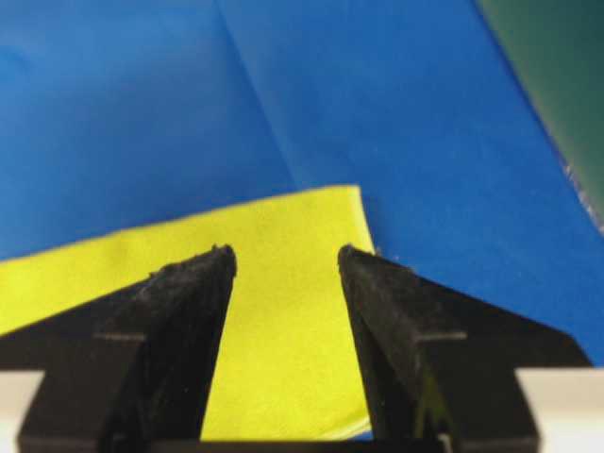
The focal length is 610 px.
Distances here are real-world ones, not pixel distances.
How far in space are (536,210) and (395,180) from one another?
89mm

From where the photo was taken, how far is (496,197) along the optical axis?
1.257ft

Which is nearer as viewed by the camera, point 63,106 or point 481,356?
point 481,356

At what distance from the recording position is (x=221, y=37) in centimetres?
42.2

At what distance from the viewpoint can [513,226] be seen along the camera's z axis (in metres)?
0.376

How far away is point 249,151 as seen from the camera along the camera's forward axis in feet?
1.274

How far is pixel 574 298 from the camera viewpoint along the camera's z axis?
35.8cm

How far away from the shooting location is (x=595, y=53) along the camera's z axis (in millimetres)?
441

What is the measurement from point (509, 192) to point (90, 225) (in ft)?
0.843

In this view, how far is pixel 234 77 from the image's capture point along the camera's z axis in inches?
16.15

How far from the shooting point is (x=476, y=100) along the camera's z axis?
1.358 ft

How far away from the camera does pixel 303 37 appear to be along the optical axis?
0.425 m

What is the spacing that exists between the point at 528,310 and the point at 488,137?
0.118 m

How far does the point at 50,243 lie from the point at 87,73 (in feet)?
0.403

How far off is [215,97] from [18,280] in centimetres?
16.7

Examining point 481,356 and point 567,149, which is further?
point 567,149

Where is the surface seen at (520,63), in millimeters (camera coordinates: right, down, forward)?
(156, -121, 431)

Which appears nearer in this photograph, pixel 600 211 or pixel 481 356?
pixel 481 356

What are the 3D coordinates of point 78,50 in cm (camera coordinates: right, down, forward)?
(-14.7, -12.4, 41.1)

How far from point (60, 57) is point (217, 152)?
0.419 ft

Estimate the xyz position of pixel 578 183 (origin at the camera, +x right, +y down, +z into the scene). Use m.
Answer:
(0.179, -0.033, 0.393)
